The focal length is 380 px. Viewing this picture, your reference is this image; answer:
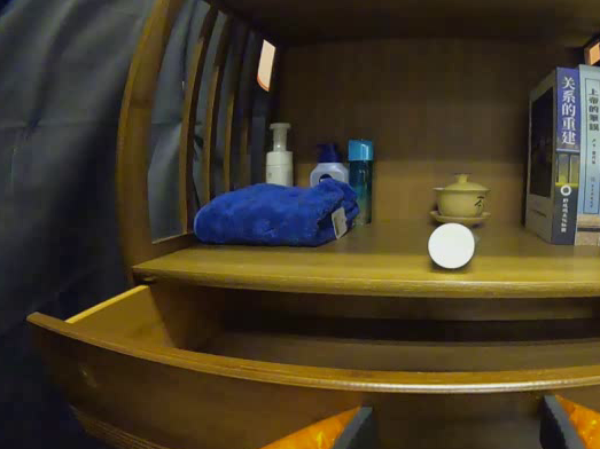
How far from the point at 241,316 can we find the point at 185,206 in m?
0.190

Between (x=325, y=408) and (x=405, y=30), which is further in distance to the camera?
(x=405, y=30)

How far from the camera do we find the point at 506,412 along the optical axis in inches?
4.25

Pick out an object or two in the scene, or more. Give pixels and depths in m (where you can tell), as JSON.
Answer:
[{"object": "lidded cup", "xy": [461, 198], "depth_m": 0.491}, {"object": "folded blue towel", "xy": [275, 214], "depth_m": 0.425}, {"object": "drawer", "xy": [422, 384]}, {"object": "countertop", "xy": [353, 269], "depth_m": 0.313}]

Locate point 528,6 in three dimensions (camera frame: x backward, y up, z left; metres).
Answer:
(-0.374, 0.373, -0.268)

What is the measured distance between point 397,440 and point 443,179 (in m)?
0.545

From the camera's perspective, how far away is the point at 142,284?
0.374 metres

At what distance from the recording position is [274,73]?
65.0 cm

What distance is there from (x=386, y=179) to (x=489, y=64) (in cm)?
29.8

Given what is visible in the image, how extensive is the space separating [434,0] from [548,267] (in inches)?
17.66

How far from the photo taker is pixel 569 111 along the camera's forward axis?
13.06 inches

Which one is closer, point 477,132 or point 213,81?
point 213,81

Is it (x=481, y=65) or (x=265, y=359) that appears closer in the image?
(x=265, y=359)

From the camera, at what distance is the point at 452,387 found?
11.6cm

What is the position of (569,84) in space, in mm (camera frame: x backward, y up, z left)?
(-327, 204, -288)

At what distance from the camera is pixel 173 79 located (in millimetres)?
1131

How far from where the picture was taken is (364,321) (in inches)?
18.41

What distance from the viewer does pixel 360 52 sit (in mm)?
617
